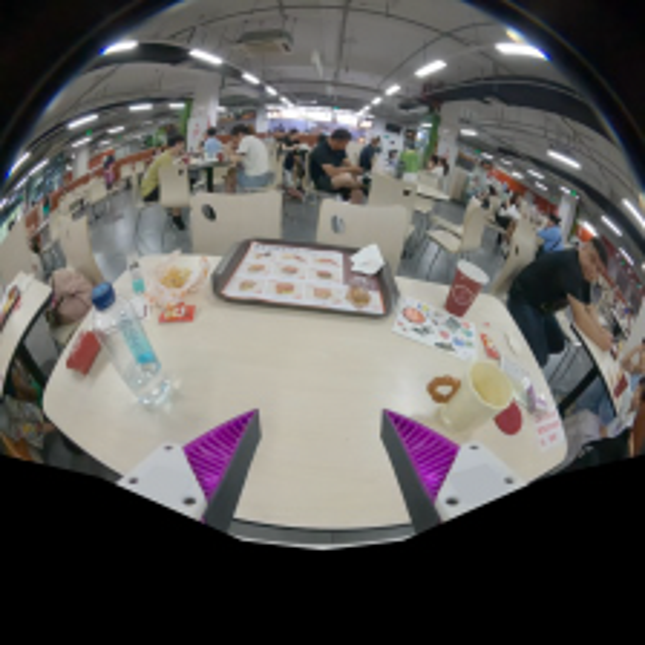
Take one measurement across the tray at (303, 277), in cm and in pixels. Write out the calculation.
Physical size ≈ 42.4 cm
Edge pixels: (217, 267), (395, 285)
Size in the image = √((395 − 217)² + (285 − 267)²) = 179 px
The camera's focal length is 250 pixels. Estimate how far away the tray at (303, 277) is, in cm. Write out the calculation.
Depth = focal length × physical size / size in the image = 250 × 42.4 / 179 = 59.2 cm
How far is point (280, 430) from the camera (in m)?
0.327
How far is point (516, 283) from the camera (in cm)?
116.5
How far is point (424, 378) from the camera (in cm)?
42.7
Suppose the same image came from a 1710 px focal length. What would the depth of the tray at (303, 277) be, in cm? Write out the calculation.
Depth = focal length × physical size / size in the image = 1710 × 42.4 / 179 = 405.1 cm
